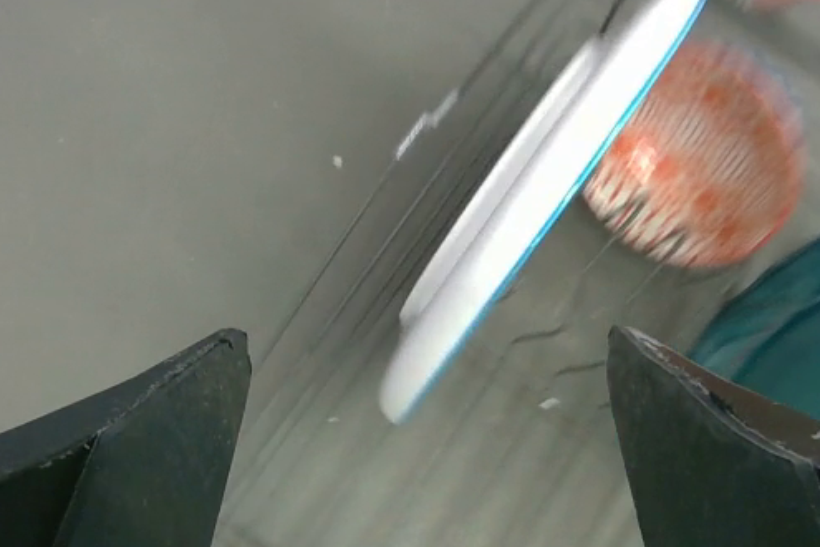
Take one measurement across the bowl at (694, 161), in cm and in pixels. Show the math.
True size: about 10.7 cm
Edges: (647, 255), (771, 80)
Apparent size = sqrt((771 - 647)^2 + (255 - 80)^2) = 214 px
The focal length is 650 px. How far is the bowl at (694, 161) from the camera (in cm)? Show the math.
Depth = focal length * true size / apparent size = 650 * 10.7 / 214 = 32.5 cm
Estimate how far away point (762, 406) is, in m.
0.095
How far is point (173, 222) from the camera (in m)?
0.365
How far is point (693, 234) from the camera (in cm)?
35.0
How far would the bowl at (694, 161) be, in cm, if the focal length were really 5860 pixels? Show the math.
Depth = focal length * true size / apparent size = 5860 * 10.7 / 214 = 293.0 cm
